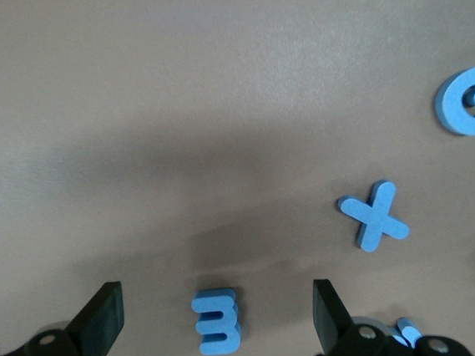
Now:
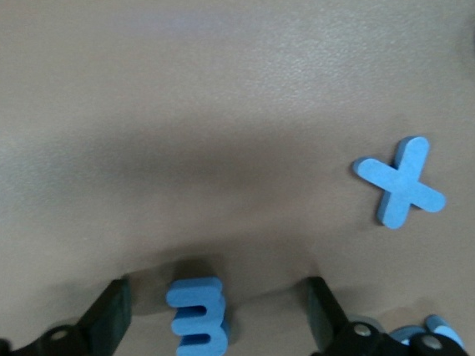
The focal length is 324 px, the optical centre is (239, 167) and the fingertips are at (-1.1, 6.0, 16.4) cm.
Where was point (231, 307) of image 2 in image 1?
[243, 312]
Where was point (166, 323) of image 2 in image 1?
[191, 325]
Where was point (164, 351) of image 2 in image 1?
[190, 346]
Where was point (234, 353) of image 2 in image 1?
[245, 348]
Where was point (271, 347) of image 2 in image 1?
[275, 342]
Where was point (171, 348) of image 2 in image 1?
[195, 344]
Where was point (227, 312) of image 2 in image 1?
[239, 316]
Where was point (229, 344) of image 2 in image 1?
[241, 341]
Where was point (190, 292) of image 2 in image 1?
[210, 301]
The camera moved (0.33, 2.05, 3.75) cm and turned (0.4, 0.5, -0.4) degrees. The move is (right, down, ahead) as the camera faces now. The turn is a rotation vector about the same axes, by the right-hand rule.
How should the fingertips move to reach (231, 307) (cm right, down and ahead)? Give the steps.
Same point in image 1: (243, 312)
Lens distortion: small
With the camera's turn undone = (243, 312) rotated by (-0.4, -0.5, 0.4) degrees = (239, 315)
Shift in x = 239 − 231 = 8 px, too small to triangulate
Estimated depth ≈ 14.5 cm
Right of the camera = (x − centre x) × depth / focal length = (231 − 239) × 14.5 / 324 = -0.4 cm
Down from the camera = (y − centre y) × depth / focal length = (307 − 167) × 14.5 / 324 = 6.3 cm
From the fingertips = (right, down, depth) − fingertips = (-0.4, 6.3, 14.5) − (-1.1, 6.0, 16.4) = (0.7, 0.3, -1.9) cm
Between the fingers? yes
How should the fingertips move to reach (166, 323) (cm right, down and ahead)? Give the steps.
Same point in image 1: (191, 325)
Lens distortion: small
With the camera's turn undone = (191, 325) rotated by (-0.4, -0.5, 0.4) degrees = (187, 328)
Shift in x = 187 − 166 = 21 px
Pixels from centre = 187 − 239 = -52 px
Depth = (focal length × move right − pixels from centre × move ahead) / shift = (324 × 0.33 − (-52) × 3.75) / 21 = (106.92 − (-195)) / 21 = 301.92 / 21 = 14.4 cm
Right of the camera = (x − centre x) × depth / focal length = (166 − 239) × 14.4 / 324 = -3.2 cm
Down from the camera = (y − centre y) × depth / focal length = (323 − 167) × 14.4 / 324 = 6.9 cm
From the fingertips = (right, down, depth) − fingertips = (-3.2, 6.9, 14.4) − (-1.1, 6.0, 16.4) = (-2.1, 0.9, -2.0) cm
Between the fingers? maybe
